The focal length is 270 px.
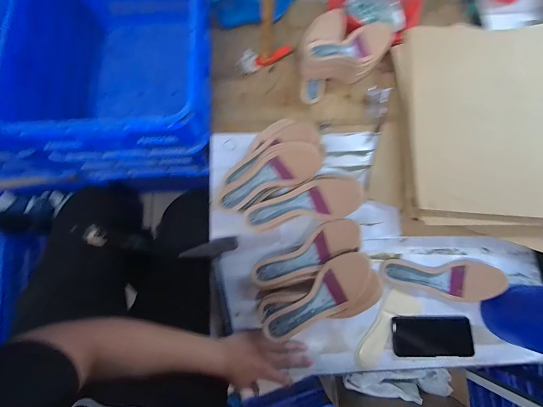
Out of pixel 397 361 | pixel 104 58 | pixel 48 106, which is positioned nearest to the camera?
pixel 397 361

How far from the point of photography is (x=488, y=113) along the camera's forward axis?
23.48 inches

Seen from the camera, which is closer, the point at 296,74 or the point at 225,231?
the point at 225,231

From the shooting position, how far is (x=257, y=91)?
731 mm

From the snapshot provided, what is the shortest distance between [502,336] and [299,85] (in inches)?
28.80

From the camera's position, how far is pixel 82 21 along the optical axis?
823 millimetres

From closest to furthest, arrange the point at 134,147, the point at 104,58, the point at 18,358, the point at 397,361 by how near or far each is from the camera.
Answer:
the point at 18,358 → the point at 397,361 → the point at 134,147 → the point at 104,58

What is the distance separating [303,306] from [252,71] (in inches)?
23.53

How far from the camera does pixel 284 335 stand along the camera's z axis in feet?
1.697

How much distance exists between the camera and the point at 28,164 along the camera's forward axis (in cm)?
81.0

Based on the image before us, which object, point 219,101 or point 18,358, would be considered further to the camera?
point 219,101

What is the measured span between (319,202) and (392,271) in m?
0.238

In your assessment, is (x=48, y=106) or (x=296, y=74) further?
(x=48, y=106)

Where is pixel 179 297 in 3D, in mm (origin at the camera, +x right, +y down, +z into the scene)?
(-237, 243, 699)

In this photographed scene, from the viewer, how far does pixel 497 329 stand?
0.569 metres

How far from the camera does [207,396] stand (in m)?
0.517

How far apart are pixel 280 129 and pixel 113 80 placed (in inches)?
28.87

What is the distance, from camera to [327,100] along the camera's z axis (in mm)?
707

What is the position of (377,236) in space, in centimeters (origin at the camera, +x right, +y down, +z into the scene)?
(24.9, 7.7, 63.6)

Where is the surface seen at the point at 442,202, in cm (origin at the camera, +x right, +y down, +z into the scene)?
(38.6, -0.1, 61.1)

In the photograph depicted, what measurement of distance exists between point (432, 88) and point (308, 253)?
509mm

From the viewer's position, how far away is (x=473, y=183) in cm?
60.5

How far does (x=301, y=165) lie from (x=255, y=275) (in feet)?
0.845
